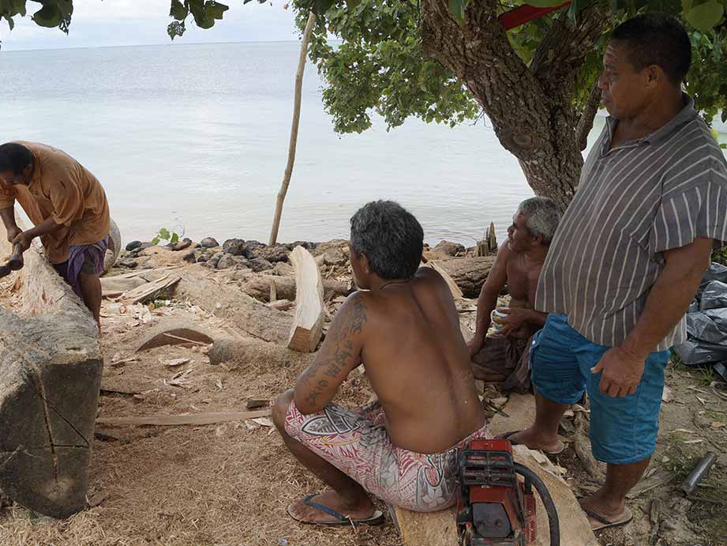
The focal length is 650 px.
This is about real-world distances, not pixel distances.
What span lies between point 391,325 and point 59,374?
1246mm

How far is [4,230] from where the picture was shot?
4.70m

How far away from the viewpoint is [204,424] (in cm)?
339

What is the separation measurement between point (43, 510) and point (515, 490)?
184 cm

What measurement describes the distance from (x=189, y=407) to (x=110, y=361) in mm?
888

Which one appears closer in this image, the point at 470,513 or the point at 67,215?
the point at 470,513

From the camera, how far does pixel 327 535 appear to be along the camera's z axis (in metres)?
2.53

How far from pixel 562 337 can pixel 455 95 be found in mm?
4012

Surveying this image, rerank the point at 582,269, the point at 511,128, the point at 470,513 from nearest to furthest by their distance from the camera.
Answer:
the point at 470,513 < the point at 582,269 < the point at 511,128

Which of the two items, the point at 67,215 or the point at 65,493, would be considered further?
the point at 67,215

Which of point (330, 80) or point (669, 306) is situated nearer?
point (669, 306)

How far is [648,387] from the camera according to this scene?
231 cm

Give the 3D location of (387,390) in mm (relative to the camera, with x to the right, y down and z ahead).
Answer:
(83, 398, 2185)

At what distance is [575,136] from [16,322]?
3.20 m

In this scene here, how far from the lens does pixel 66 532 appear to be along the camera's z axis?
97.7 inches

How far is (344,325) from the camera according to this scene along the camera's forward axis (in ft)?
7.05

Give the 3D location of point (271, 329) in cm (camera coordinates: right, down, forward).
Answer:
(-66, 40, 458)

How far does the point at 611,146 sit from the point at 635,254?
470 millimetres

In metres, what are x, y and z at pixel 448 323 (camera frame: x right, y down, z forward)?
(0.29, 0.17, 2.21)

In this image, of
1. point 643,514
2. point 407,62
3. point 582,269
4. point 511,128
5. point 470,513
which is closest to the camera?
point 470,513

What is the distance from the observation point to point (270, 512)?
2.68 meters

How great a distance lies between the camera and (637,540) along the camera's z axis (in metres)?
2.63

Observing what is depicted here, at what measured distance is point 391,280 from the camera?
220 centimetres
